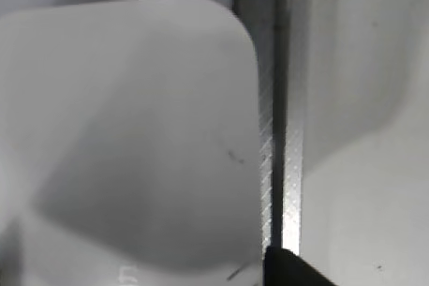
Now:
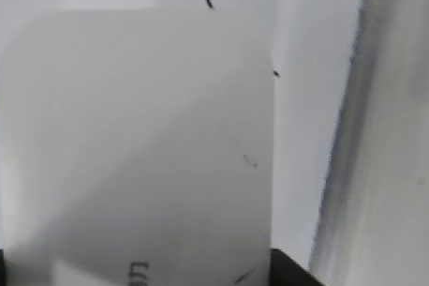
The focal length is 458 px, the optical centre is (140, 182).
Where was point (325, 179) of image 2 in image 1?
out of view
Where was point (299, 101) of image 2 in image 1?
out of view
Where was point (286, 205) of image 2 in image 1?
out of view
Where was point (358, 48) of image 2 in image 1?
out of view
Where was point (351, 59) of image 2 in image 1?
out of view
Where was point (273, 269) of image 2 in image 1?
on the gripper
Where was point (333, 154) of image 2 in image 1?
out of view
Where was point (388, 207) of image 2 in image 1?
out of view
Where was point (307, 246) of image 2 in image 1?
out of view
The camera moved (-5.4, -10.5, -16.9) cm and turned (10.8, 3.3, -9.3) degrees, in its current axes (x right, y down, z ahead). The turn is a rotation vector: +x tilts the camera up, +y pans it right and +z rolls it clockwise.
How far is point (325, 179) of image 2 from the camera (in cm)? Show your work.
In image 1: out of view, so can't triangulate
Depth by eye: about 28.2 cm
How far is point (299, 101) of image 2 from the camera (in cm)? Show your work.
In image 1: out of view, so can't triangulate
Depth by eye: about 27.2 cm
